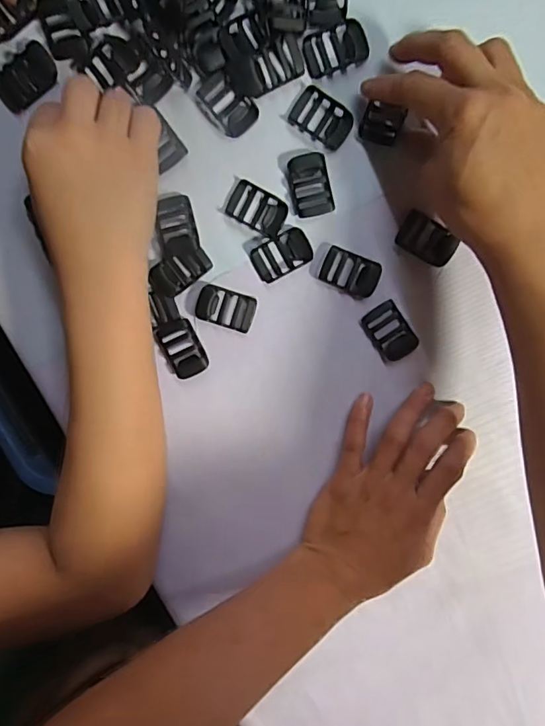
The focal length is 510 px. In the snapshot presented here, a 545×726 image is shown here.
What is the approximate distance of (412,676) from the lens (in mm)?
394

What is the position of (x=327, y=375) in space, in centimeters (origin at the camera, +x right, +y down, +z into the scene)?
(3.9, 0.9, 35.5)

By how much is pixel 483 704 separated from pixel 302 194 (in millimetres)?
413

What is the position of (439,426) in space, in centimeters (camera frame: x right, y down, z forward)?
(11.1, 4.2, 33.6)

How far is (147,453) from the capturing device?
32.1 cm

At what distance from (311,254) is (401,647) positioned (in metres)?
0.30

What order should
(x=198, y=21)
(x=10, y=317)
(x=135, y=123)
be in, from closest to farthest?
1. (x=135, y=123)
2. (x=198, y=21)
3. (x=10, y=317)

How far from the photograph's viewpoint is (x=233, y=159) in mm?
330

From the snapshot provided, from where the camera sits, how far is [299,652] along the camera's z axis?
30.6 cm

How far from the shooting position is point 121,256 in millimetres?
280

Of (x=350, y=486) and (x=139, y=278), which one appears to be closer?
(x=139, y=278)

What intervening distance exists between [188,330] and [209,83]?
0.16m

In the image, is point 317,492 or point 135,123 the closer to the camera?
point 135,123

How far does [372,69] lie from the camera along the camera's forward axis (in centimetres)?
32.0

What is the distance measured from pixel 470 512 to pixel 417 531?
6.5cm

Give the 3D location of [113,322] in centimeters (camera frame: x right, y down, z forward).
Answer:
(-9.1, -2.3, 28.9)

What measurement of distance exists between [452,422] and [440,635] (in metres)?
0.18

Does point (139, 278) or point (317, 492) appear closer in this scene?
point (139, 278)

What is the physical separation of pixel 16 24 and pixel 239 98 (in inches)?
5.79

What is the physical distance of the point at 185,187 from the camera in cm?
33.2

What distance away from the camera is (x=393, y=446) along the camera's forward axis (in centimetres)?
33.9

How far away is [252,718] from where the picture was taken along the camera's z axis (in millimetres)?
396

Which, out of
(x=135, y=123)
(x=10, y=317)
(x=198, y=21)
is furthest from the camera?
(x=10, y=317)
